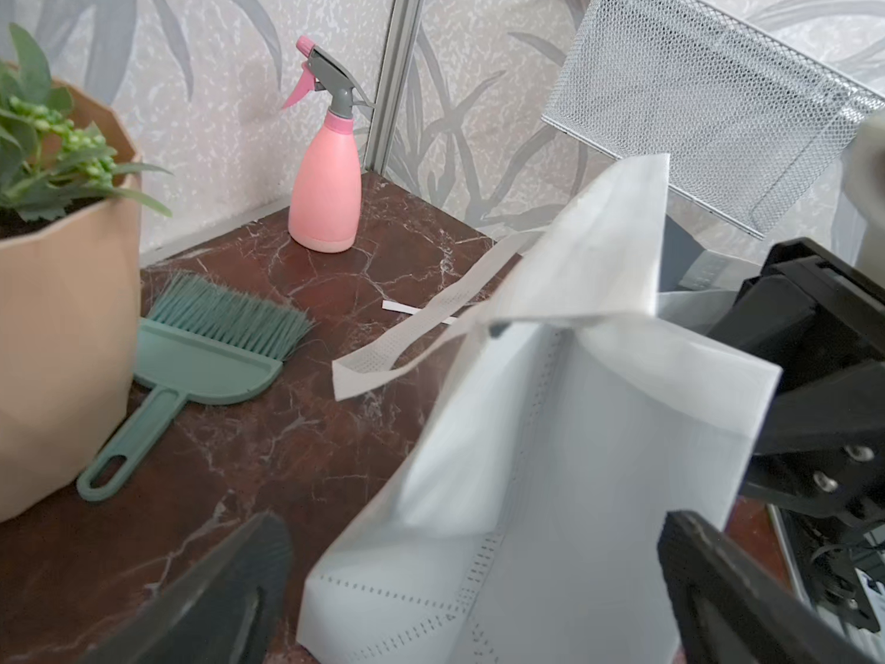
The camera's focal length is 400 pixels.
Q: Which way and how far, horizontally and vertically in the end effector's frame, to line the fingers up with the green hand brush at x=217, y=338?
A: 22 cm to the left; 9 cm down
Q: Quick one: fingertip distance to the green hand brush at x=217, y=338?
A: 34 cm
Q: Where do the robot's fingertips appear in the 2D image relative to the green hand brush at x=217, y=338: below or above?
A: below
